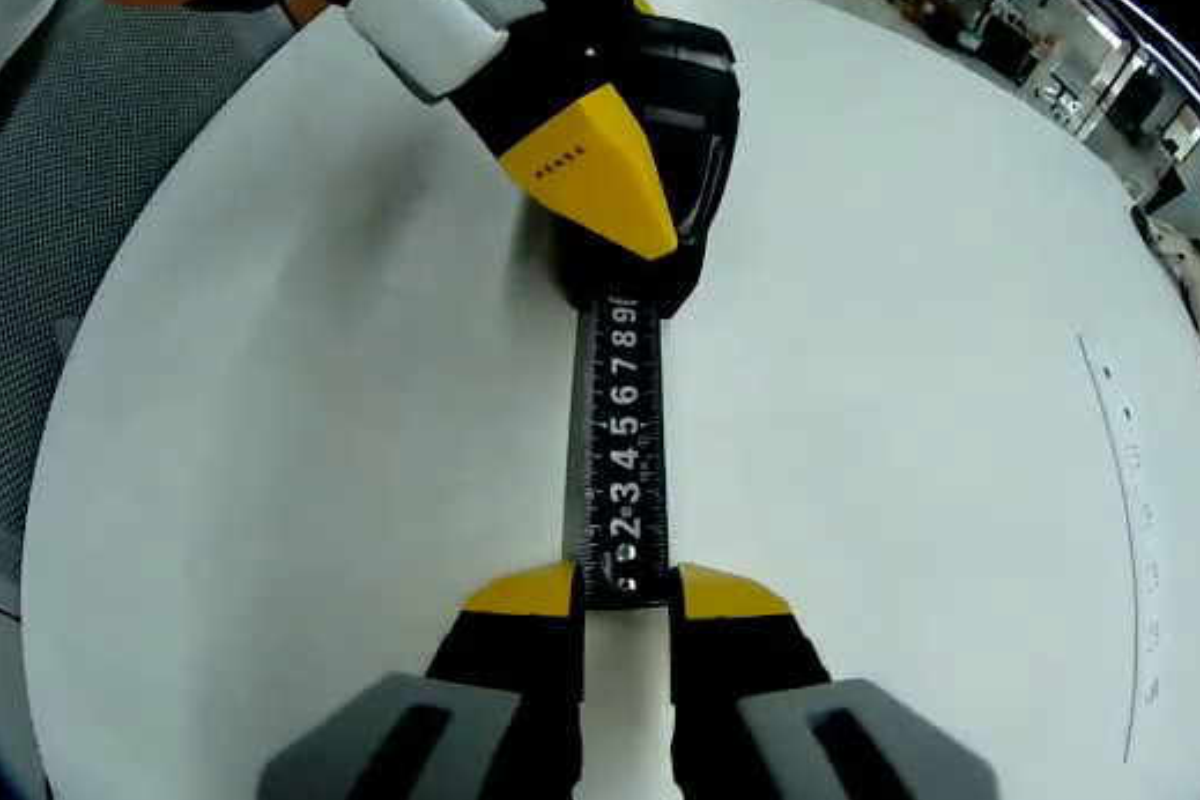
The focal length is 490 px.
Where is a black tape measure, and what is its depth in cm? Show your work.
Location: (625, 491)
Opposite edges: (579, 453), (662, 453)
Size in pixels = 662 - 579 = 83 px
Real size ~ 2.3 cm
Depth = focal length * real size / size in pixels = 490 * 2.3 / 83 = 13.6 cm
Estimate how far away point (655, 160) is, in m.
0.125
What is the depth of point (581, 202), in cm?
11.1
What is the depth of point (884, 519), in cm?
14.7
